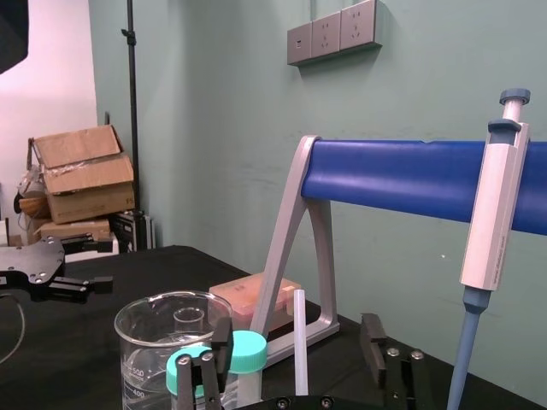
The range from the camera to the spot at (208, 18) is 46.9 inches.
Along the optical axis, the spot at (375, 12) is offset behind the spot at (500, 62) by 4.7 inches.
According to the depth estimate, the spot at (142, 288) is 23.9 inches from the camera.
